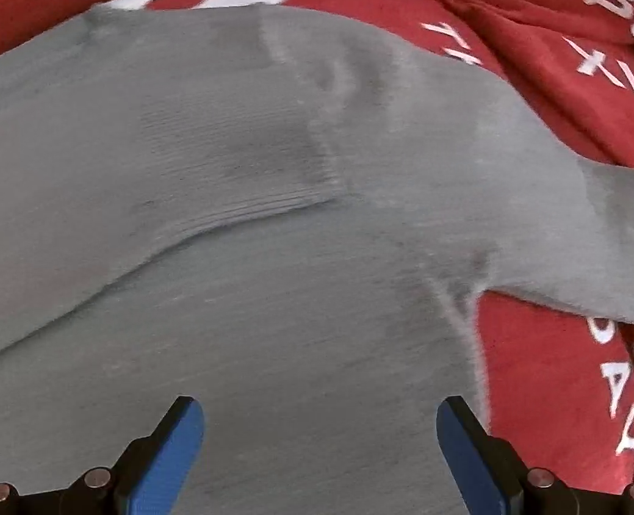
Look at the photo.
Q: If you stretched a string from the point at (133, 293) straight to the point at (605, 366), how long would it be? I need it in cm.
A: 25.4
Q: Tell me how far into the scene the point at (235, 414) sits, measured from the camera. I need it in cm.
A: 13.1
Q: How far is the point at (605, 366) from where the picture was taken? I need it in cm.
A: 17.1
Q: Say the depth of the point at (615, 344). I need it in cm.
A: 17.7
